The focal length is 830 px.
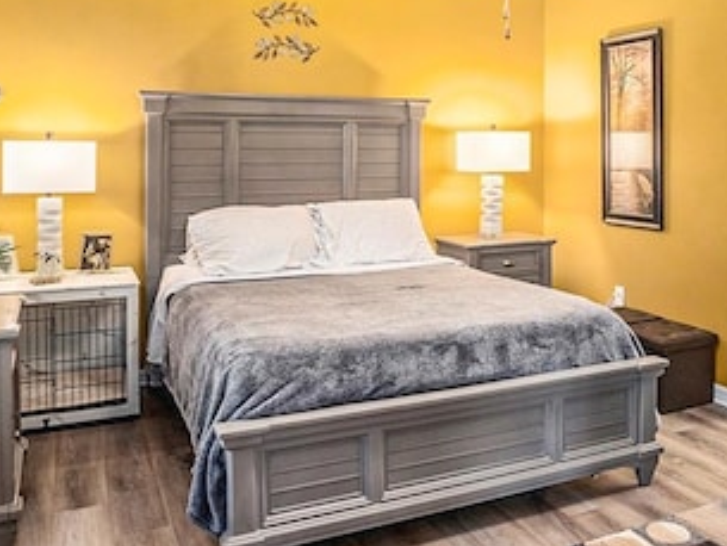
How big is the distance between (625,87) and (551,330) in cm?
232

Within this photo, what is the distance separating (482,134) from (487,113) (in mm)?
493

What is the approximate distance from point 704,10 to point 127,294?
11.0ft

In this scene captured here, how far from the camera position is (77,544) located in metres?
3.17

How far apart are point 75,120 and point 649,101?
10.6 feet

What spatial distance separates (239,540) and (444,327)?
95 cm

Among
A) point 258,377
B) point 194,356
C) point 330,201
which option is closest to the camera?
point 258,377

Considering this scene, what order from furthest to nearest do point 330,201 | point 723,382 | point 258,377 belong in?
1. point 330,201
2. point 723,382
3. point 258,377

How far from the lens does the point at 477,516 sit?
125 inches

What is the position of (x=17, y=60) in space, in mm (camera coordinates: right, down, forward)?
(-1782, -1134, 4670)

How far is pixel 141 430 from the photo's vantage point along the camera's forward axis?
432cm

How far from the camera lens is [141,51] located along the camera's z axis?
4839 mm

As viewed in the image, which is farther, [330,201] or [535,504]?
[330,201]

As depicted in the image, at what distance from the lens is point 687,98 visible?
437cm

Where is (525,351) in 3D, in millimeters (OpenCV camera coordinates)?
(614, 295, 3111)

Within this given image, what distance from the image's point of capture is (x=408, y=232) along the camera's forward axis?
4.74 meters

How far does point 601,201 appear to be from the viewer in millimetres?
5235

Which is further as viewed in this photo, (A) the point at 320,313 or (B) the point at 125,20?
(B) the point at 125,20

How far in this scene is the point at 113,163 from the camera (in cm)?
489

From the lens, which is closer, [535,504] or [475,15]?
[535,504]

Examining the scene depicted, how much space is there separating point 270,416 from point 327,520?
40 centimetres

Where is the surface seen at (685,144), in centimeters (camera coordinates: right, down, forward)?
(182, -72, 444)

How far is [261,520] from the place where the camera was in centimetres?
278
